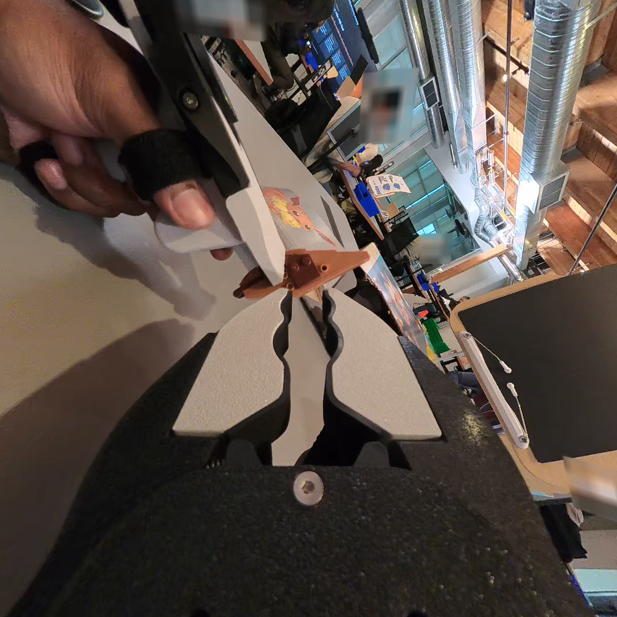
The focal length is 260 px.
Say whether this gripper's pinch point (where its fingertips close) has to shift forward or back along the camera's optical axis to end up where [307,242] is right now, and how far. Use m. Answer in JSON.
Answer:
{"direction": "forward", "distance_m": 0.136}

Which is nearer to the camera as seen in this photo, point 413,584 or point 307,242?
point 413,584

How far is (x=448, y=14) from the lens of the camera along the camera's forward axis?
3.934 metres

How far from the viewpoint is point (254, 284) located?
0.165 meters

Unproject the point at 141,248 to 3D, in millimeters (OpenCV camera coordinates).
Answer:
(-123, -44, 190)

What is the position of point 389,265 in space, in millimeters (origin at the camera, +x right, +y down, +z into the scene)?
(1311, -693, 4182)

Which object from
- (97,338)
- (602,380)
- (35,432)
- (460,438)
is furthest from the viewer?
(602,380)

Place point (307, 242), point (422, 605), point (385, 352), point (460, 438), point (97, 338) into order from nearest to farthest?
1. point (422, 605)
2. point (460, 438)
3. point (385, 352)
4. point (97, 338)
5. point (307, 242)

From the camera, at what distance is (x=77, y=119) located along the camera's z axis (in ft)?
0.373

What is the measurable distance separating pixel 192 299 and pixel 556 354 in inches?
23.94

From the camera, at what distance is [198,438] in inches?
2.44

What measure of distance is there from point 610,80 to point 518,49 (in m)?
1.328

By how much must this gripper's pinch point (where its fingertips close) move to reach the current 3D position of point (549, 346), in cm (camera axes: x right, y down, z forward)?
(44.3, 7.9, 33.2)

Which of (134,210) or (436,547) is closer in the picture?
(436,547)

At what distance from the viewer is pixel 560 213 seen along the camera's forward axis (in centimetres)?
452.5

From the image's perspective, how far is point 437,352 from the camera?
2.028 metres

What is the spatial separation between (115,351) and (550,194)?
5114 millimetres

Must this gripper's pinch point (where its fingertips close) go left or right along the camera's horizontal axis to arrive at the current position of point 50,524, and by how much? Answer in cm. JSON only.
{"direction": "left", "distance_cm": 10.1}

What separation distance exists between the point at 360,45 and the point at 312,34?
860 mm

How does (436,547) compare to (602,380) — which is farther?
(602,380)

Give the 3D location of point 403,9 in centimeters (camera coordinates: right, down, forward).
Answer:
(171.7, -542.4, 469.5)

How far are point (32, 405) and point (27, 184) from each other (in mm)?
125

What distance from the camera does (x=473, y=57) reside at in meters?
4.044

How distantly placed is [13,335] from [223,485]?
136 mm

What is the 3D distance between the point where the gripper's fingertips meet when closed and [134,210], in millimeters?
121

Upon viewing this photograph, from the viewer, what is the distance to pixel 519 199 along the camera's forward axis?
418.5 centimetres

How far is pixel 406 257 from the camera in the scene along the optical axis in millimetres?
3983
